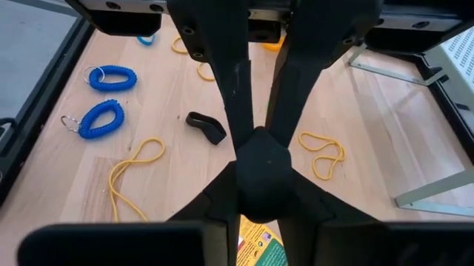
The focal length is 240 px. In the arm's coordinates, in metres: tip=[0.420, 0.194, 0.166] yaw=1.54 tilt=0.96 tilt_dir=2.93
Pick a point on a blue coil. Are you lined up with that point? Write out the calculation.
Blue coil: at (104, 87)
Going straight down, the gripper lands at: (259, 172)
Offset right in the image: about -0.143 m
Offset up in the image: about 0.175 m
Image right, in the arm's axes = (cos(yaw), sin(yaw)) = (cos(1.54), sin(1.54)) = (0.031, 1.000)
Image up, in the arm's axes = (-sin(yaw), cos(yaw)) = (-1.000, 0.031)
Move = offset right * image right + offset up * image up = -0.143 * (0.031, 1.000) + 0.175 * (-1.000, 0.031) = (-0.179, -0.138) m
Goal = tip + move = (0.420, 0.194) + (-0.179, -0.138) = (0.241, 0.056) m
Distance to move = sqrt((-0.179)^2 + (-0.138)^2) = 0.226 m
Lined up (within 0.02 m)? 0.226 >= 0.02, so no
